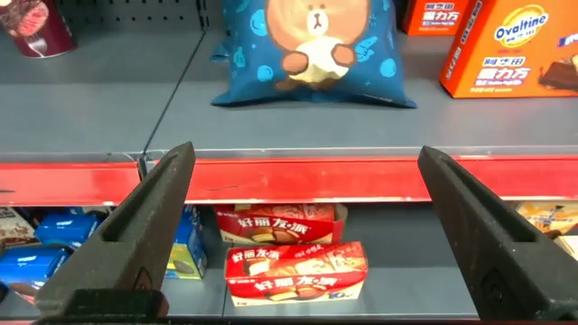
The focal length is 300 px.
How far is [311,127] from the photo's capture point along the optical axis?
265 millimetres

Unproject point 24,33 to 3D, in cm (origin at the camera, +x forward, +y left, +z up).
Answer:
(37.5, 33.6, 16.2)

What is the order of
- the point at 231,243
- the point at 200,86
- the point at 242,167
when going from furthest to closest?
1. the point at 231,243
2. the point at 200,86
3. the point at 242,167

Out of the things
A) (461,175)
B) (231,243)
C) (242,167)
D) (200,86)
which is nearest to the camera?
(461,175)

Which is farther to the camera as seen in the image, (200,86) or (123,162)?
(200,86)

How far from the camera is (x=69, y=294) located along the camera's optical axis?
0.203ft

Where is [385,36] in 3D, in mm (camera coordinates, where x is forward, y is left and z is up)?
(246, -80, 104)

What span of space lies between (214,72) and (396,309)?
1.656 feet

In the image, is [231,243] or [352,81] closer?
[352,81]

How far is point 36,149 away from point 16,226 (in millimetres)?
501

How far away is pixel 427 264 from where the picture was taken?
586 mm

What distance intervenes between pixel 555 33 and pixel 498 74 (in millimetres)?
48

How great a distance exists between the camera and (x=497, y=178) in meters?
0.240

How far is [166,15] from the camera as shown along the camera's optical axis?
457 mm

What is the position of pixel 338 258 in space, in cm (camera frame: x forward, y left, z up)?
(49.2, -8.2, -16.2)

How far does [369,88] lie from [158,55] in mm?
294

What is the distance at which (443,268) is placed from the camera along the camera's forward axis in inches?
22.85

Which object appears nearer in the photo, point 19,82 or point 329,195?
point 329,195

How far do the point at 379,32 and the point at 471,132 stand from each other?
115mm

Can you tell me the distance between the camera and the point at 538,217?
54.3 cm

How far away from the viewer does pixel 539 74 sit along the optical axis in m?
0.273

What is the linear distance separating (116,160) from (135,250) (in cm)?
21.4

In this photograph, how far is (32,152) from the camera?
258mm
